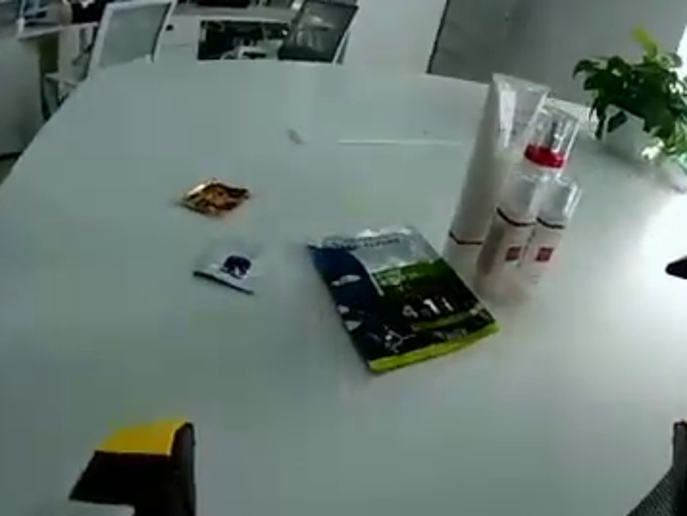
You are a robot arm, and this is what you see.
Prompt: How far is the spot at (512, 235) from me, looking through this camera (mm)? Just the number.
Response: 308

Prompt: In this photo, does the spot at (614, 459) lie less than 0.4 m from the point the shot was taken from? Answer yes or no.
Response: Yes.

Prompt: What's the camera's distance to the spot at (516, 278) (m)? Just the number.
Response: 0.337

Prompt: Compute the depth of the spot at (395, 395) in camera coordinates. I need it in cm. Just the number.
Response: 26.0

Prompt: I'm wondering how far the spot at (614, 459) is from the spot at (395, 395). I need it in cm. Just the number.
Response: 16.8

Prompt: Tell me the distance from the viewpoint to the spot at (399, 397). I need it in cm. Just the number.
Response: 26.0

